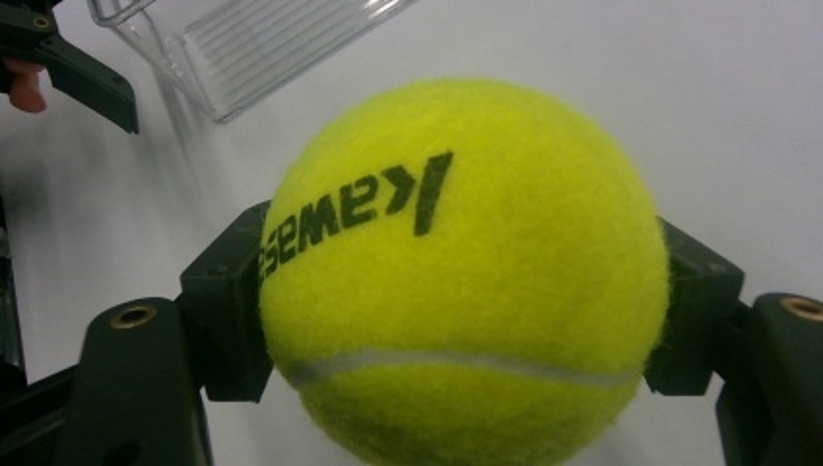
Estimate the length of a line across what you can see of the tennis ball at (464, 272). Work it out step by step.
True size ≈ 5.9 cm
Edge pixels: (261, 272), (666, 272)
Size in the image = 666 − 261 = 405 px
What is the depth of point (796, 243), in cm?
14.5
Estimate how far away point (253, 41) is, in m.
0.256
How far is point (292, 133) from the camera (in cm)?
22.5
